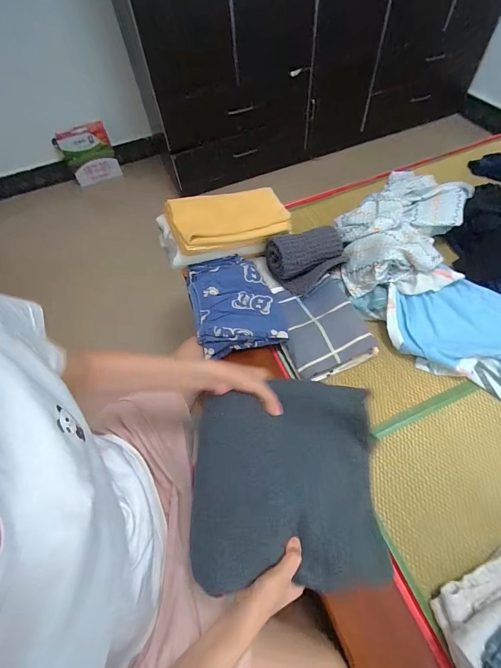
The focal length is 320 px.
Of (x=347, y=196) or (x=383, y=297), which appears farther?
(x=347, y=196)

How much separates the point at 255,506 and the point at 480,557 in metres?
0.43

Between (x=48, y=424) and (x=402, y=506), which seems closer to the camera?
(x=48, y=424)

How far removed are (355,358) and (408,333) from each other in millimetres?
138

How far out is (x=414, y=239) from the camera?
78.5 cm

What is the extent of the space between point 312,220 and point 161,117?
1.08 metres

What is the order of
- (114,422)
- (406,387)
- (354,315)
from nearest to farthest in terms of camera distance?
(114,422) < (406,387) < (354,315)

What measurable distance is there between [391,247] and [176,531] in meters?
0.75

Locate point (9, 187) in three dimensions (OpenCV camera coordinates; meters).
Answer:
(-1.416, -0.862, 1.882)

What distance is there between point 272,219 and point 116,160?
4.226 ft

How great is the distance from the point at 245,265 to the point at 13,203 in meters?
1.91

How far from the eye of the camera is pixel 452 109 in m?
2.17

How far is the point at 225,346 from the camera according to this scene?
28.66 inches

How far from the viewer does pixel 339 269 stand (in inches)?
33.23

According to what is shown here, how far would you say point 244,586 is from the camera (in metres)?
0.40

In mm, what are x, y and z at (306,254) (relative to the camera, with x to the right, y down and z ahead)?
(144, -203, 820)

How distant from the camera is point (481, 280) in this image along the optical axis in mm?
851

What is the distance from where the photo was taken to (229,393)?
1.643 ft

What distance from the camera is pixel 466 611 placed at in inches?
18.96

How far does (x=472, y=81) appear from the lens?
196.0 cm

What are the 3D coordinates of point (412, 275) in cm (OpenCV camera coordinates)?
(40.5, -14.7, 80.0)

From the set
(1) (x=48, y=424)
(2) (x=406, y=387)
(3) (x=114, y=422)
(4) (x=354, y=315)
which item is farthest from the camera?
(4) (x=354, y=315)
